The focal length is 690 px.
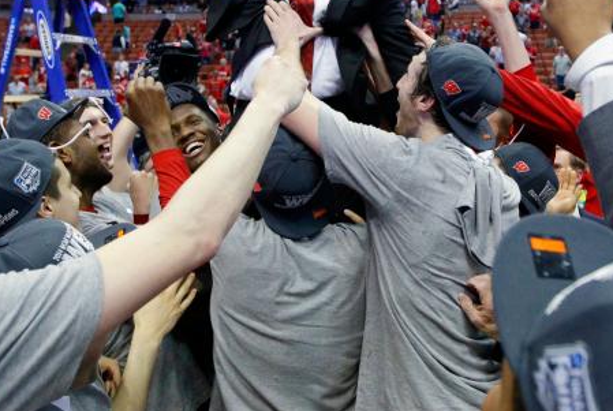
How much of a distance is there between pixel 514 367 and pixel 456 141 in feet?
5.15

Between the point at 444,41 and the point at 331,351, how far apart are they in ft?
4.12

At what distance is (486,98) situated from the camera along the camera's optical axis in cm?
231

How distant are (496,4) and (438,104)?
554 mm

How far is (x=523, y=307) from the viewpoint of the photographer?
99 cm

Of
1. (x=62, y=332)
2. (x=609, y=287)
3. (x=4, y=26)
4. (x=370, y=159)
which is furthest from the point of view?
(x=4, y=26)

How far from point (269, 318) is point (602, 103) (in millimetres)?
1486

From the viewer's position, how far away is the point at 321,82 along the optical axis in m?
2.79

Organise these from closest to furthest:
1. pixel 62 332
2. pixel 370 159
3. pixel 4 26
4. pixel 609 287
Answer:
1. pixel 609 287
2. pixel 62 332
3. pixel 370 159
4. pixel 4 26

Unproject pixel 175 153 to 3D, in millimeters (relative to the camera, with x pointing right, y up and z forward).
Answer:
(-559, 233, 3024)

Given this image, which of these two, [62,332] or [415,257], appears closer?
[62,332]

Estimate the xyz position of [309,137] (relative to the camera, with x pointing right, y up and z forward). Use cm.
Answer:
(1, 23, 224)

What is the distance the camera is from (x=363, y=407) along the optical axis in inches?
96.9

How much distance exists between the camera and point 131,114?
10.0 feet

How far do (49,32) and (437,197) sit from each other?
507 centimetres

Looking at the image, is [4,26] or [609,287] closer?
[609,287]

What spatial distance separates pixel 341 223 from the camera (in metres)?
2.60

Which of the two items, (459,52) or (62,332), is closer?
(62,332)

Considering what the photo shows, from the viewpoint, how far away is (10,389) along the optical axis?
1.15 metres

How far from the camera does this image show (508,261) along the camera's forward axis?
3.49 feet

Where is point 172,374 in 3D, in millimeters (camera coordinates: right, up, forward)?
(-495, -625, 2756)

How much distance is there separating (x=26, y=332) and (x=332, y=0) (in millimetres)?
1867

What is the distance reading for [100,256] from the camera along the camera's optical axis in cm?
123
